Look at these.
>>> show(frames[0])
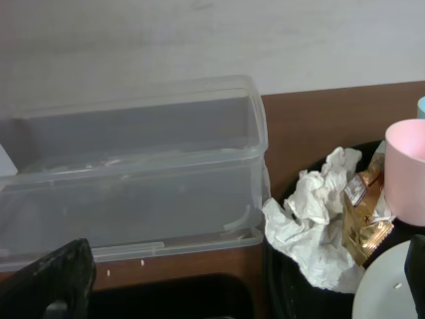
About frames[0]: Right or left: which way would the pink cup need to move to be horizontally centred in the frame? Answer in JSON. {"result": "left"}
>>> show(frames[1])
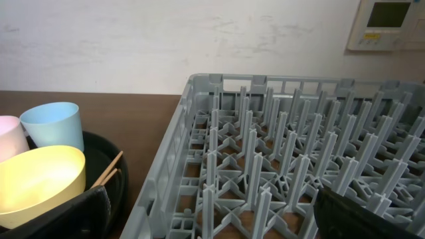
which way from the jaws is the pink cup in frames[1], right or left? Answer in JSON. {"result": "left"}
